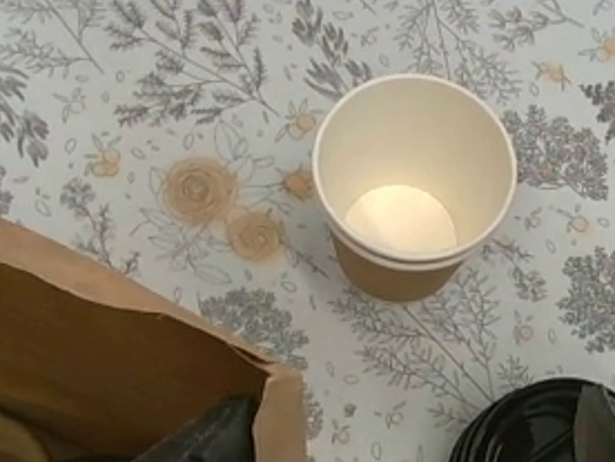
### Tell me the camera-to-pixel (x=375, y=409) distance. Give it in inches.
Around 17.3 inches

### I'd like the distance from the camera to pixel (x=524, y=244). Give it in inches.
Around 18.6 inches

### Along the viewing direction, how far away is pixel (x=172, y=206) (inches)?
Around 19.1 inches

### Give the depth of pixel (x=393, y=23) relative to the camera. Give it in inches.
Around 20.9 inches

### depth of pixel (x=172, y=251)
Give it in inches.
Around 18.7 inches

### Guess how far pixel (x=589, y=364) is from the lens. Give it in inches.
Around 17.5 inches

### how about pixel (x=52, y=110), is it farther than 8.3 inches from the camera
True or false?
True

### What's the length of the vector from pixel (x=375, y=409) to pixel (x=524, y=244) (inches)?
Around 4.9 inches

